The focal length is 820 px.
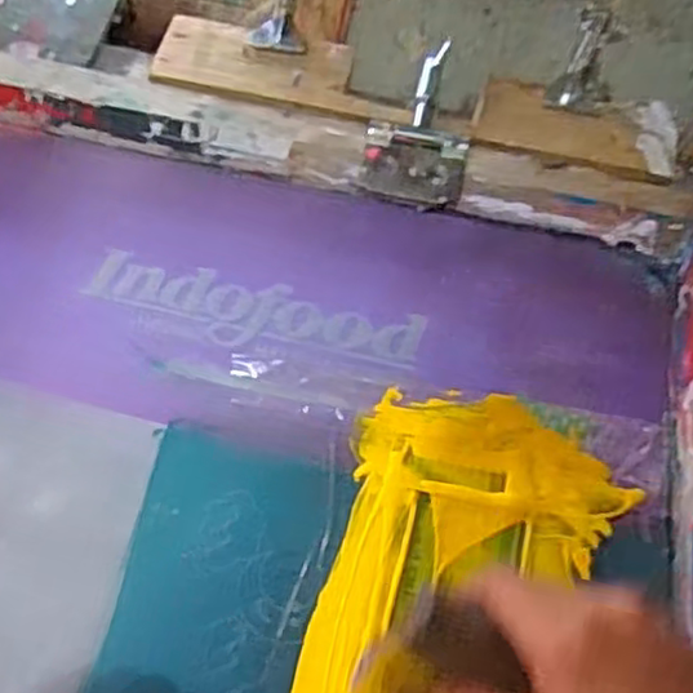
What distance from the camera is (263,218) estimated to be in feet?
1.829

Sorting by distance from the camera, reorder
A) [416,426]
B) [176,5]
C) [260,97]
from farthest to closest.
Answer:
[176,5], [260,97], [416,426]

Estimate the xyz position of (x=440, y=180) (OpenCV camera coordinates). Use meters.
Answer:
(0.050, -0.096, 0.540)

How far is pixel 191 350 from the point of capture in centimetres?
49.7

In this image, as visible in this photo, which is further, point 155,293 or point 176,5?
point 176,5

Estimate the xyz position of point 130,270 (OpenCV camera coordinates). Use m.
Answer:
(-0.141, -0.048, 0.525)

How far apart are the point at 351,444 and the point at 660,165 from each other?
0.264 meters

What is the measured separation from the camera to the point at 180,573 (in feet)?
1.380

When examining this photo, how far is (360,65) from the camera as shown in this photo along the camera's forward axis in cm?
74.7

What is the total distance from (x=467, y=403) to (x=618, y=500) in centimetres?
9.7

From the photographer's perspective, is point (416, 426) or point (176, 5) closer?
point (416, 426)

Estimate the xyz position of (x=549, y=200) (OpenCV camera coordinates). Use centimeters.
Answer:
(11.8, -8.5, 56.7)

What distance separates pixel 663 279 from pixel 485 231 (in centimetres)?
11.1

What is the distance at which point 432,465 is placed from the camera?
486 millimetres

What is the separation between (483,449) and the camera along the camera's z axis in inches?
19.37

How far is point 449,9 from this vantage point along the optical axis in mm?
704

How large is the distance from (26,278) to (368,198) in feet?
0.751

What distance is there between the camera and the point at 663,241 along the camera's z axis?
1.906ft

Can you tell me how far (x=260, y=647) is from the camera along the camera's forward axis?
0.409 meters

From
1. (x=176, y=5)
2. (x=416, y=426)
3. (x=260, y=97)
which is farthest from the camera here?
(x=176, y=5)

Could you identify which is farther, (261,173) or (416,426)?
(261,173)

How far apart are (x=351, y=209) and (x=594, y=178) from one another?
0.484ft

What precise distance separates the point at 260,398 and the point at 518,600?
0.222m
